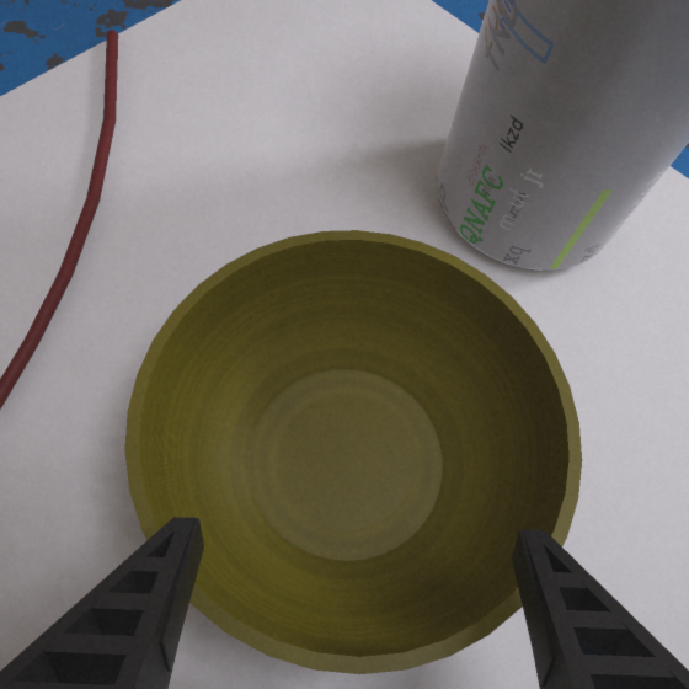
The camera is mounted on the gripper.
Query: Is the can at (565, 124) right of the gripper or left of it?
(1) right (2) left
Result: 1
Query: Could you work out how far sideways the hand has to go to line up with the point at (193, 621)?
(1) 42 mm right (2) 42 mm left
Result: 2
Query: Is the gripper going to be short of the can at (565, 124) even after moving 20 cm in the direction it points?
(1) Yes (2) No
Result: 2
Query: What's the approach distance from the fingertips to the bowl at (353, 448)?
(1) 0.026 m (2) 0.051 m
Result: 2
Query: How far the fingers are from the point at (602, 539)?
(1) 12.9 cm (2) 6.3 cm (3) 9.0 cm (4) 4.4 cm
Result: 3
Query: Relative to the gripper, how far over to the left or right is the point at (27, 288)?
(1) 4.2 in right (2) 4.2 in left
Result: 2
